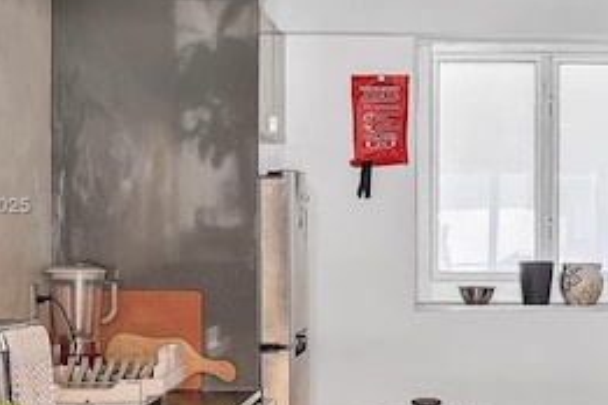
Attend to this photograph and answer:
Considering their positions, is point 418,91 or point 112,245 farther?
point 418,91

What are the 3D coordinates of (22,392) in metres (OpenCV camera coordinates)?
(-0.57, 0.39, 3.14)

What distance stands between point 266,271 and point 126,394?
1.03 metres

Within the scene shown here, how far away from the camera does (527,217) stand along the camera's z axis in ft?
21.0

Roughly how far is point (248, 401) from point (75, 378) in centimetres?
62

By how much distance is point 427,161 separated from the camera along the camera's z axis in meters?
6.38

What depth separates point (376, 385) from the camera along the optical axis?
6.26m

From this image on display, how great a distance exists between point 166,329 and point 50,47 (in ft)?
3.50

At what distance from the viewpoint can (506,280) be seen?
6.40 meters

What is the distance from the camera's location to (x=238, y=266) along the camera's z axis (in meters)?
5.37

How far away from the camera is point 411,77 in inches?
248

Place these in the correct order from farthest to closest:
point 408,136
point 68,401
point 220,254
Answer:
point 408,136, point 220,254, point 68,401

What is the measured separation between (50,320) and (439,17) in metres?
2.11

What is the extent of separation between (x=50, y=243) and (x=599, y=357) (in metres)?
2.31

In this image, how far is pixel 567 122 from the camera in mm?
6413

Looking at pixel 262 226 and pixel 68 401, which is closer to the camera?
pixel 68 401

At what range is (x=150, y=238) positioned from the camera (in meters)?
5.41

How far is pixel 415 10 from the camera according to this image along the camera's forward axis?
6.22 m

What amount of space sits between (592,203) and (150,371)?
239 centimetres

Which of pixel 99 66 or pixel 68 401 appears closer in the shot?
pixel 68 401

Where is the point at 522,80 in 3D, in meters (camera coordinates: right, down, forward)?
(0.94, -0.53, 6.42)

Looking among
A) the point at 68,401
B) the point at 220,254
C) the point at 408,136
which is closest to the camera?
the point at 68,401

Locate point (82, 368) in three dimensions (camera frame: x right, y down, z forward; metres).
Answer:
(-0.67, 0.51, 4.72)
